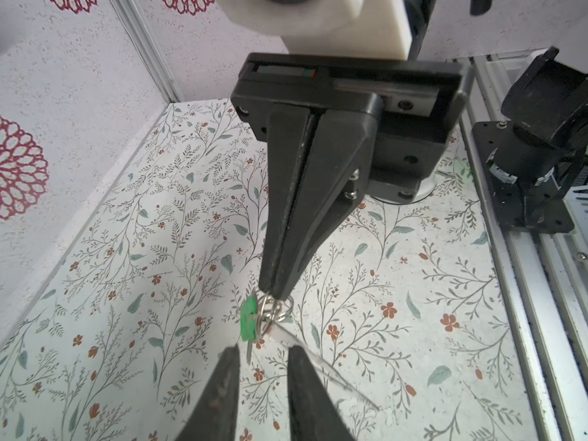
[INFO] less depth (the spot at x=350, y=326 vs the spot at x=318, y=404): The spot at x=318, y=404.
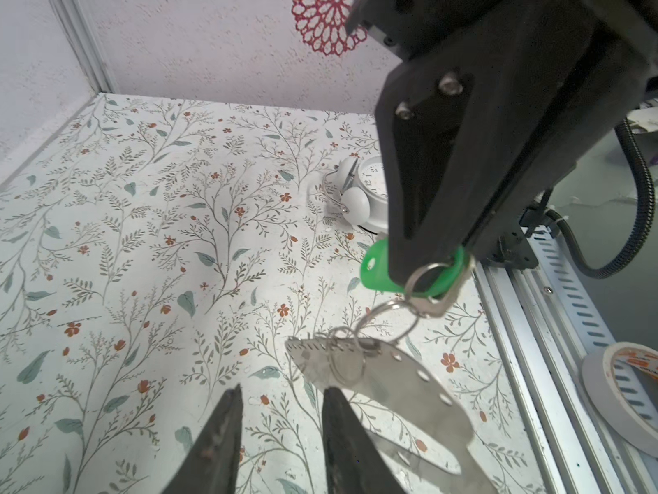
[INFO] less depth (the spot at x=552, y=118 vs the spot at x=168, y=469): The spot at x=552, y=118.
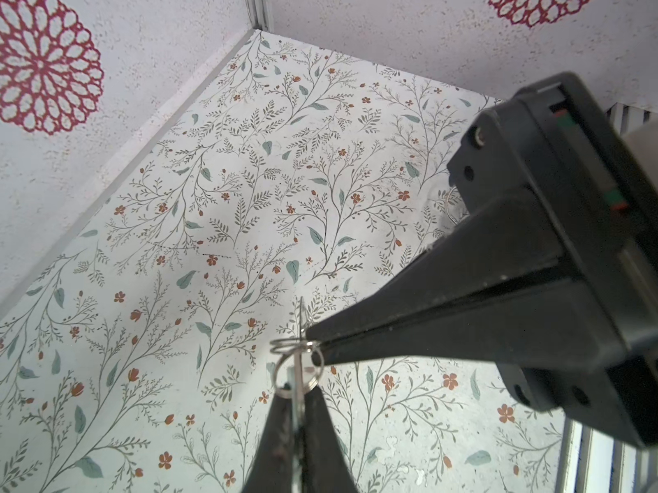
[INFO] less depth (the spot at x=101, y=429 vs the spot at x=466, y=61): The spot at x=101, y=429.
